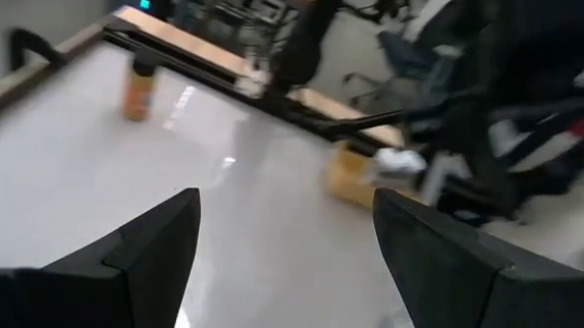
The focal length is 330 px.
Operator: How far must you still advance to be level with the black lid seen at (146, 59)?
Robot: Around 40.3 cm to go.
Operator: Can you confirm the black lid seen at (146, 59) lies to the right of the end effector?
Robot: No
